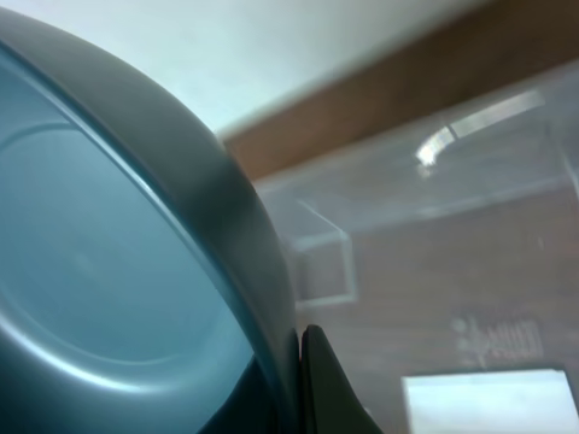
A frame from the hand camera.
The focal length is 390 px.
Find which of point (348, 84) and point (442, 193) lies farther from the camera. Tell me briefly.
I'd go with point (348, 84).
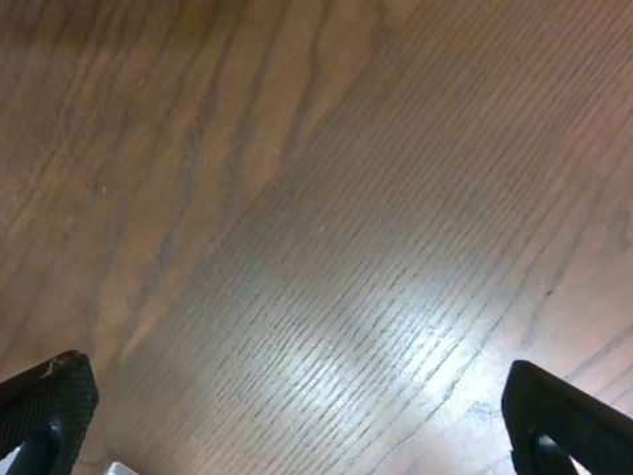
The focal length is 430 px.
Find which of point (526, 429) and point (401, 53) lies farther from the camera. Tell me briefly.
I'd go with point (401, 53).
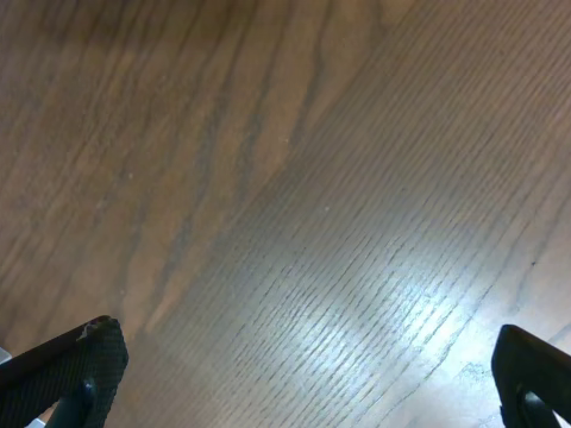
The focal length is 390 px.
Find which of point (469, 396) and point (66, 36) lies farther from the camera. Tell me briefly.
I'd go with point (469, 396).
